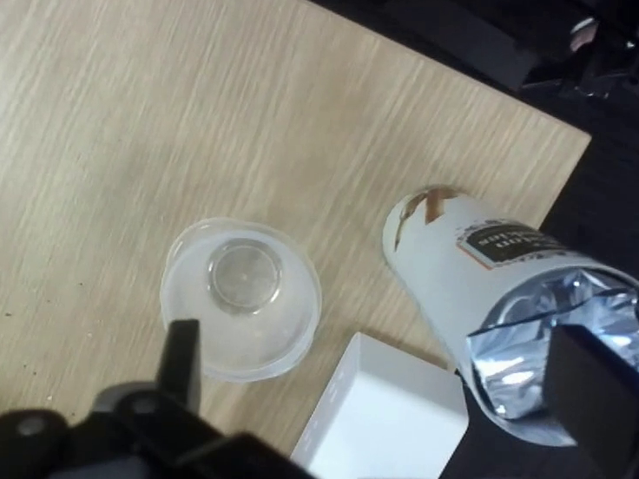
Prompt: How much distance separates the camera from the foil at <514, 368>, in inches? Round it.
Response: 9 inches.

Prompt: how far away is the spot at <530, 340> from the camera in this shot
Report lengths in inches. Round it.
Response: 9 inches.

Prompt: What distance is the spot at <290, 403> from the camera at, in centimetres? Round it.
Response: 46 centimetres.

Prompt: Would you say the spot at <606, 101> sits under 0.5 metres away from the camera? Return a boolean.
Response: False

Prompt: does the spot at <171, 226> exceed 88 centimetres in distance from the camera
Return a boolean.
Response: False

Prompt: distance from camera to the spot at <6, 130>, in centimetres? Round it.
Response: 40 centimetres.

